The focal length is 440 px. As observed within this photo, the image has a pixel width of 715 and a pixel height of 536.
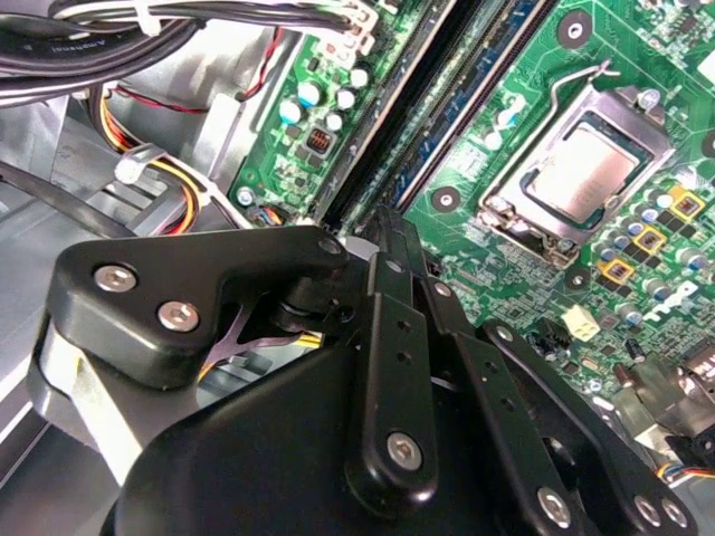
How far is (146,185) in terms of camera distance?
0.644 feet

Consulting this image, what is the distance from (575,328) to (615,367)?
47 mm

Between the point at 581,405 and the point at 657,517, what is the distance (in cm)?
2.7

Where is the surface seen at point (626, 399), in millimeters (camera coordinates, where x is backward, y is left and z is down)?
(-233, -144, 72)

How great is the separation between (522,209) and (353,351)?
4.81 inches

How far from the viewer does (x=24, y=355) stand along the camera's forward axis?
0.304ft

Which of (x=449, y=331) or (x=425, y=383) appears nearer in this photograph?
(x=425, y=383)

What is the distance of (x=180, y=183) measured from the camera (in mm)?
171

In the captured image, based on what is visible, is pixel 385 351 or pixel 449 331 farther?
pixel 449 331

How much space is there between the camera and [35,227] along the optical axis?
12.4cm

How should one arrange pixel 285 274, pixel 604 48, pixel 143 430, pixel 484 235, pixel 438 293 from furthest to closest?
1. pixel 484 235
2. pixel 604 48
3. pixel 438 293
4. pixel 285 274
5. pixel 143 430

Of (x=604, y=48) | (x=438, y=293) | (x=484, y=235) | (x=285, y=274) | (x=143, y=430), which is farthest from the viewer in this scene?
(x=484, y=235)

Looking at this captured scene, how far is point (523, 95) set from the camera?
16.5 centimetres

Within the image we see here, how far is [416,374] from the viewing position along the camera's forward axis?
0.082 meters

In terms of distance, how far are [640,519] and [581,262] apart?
14.1 cm

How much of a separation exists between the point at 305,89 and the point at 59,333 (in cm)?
11.9

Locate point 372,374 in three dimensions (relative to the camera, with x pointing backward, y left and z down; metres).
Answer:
(-0.078, -0.003, 0.019)

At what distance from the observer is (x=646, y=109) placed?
0.531 ft

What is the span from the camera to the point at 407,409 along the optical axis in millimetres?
73

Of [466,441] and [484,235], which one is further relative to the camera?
[484,235]

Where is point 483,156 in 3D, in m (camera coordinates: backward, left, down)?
(-0.178, -0.051, -0.043)

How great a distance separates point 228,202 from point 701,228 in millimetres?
202

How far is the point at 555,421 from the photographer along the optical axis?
10.1cm
